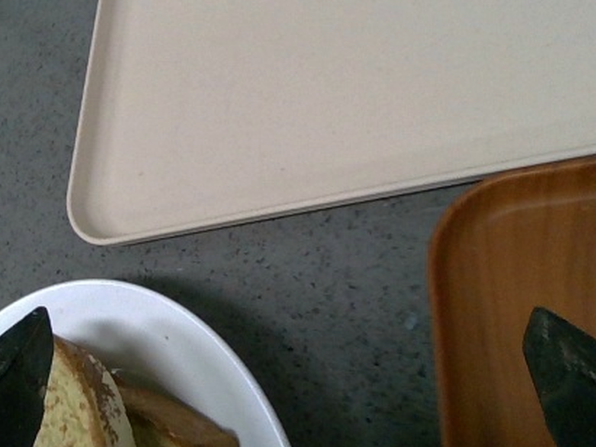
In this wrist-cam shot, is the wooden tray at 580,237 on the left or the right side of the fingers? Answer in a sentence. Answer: The wooden tray at 580,237 lies to the gripper's right.
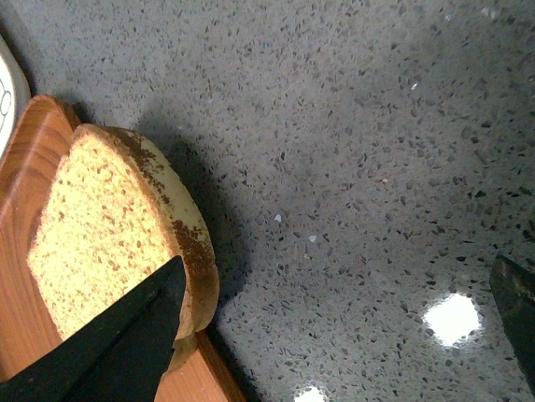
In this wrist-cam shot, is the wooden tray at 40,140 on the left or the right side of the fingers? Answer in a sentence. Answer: The wooden tray at 40,140 lies to the gripper's left.
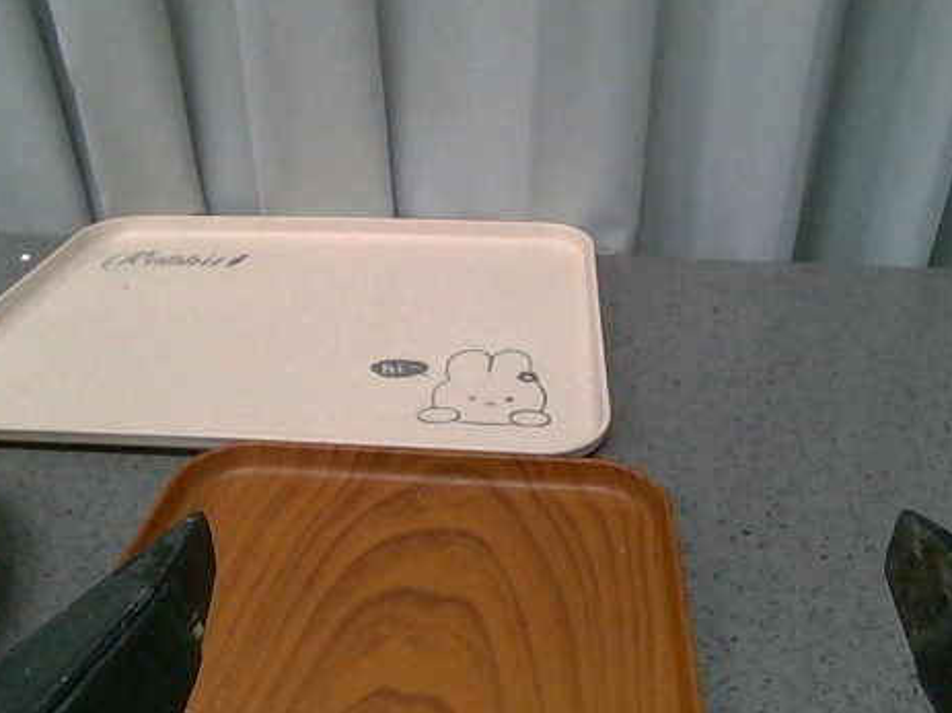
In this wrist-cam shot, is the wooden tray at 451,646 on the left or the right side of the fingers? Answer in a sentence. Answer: The wooden tray at 451,646 lies to the gripper's left.
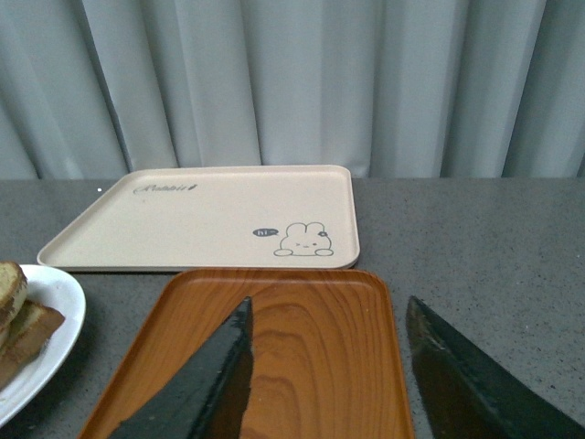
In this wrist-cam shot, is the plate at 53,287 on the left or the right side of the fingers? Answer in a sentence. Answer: The plate at 53,287 lies to the gripper's left.
